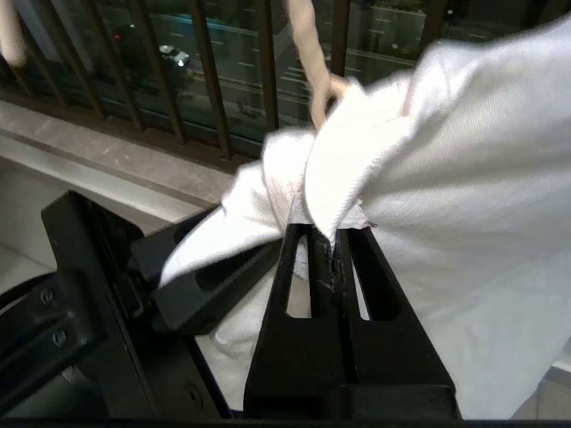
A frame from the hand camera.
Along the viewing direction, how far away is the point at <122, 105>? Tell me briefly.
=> Maybe 99.2 centimetres.
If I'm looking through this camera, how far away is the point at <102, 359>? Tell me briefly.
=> Somewhere near 12.4 centimetres.
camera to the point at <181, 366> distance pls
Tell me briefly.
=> About 14.2 centimetres from the camera.
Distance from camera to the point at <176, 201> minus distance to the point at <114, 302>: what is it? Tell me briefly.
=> Estimated 87.1 centimetres.
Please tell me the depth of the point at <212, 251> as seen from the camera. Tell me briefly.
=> Maybe 14.8 centimetres.
